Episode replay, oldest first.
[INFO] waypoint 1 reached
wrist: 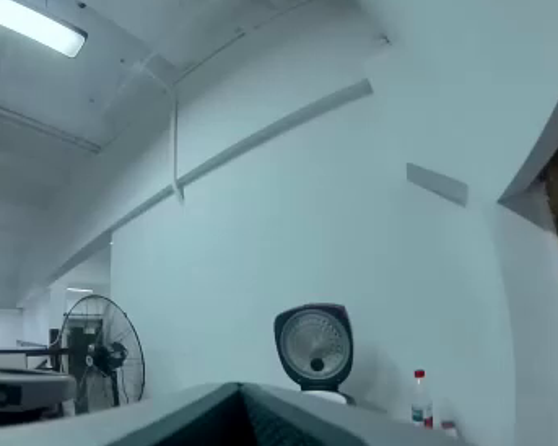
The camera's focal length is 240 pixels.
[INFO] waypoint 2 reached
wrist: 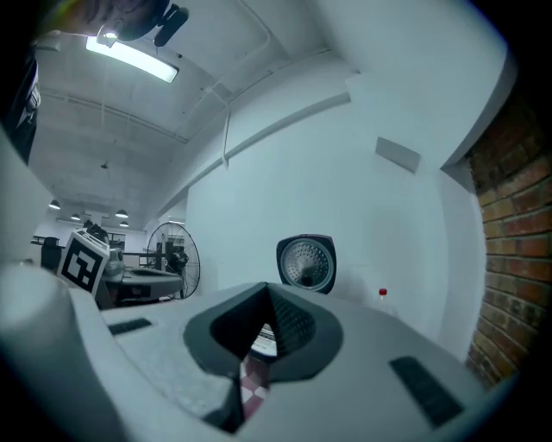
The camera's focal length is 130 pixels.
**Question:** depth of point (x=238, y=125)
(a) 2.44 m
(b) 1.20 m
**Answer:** b

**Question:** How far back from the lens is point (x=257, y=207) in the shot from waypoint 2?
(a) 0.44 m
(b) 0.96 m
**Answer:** b

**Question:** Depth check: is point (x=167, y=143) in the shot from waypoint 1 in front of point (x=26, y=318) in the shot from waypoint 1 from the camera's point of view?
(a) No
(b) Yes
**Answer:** b

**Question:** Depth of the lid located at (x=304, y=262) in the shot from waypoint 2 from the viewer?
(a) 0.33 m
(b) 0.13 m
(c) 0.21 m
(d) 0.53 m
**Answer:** d

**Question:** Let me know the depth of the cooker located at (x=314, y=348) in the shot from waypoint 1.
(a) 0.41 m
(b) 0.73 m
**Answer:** b

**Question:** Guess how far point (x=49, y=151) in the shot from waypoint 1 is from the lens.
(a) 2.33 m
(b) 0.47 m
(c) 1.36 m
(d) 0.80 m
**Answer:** a

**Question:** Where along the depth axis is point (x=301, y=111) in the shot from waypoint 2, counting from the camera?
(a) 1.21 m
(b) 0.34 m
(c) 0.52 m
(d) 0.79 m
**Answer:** d

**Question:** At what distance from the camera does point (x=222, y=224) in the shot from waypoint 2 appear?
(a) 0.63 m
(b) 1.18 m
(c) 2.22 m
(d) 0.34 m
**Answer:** b

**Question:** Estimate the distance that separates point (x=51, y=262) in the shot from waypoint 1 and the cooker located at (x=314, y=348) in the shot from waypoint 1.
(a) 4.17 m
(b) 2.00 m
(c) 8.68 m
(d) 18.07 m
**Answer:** a

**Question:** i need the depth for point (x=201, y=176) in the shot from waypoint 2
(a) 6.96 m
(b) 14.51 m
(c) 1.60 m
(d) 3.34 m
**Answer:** c

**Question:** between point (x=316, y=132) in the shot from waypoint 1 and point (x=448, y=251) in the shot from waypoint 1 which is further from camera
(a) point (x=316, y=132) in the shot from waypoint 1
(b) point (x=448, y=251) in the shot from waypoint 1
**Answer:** a

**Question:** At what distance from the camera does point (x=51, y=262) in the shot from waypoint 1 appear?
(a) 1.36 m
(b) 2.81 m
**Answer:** b

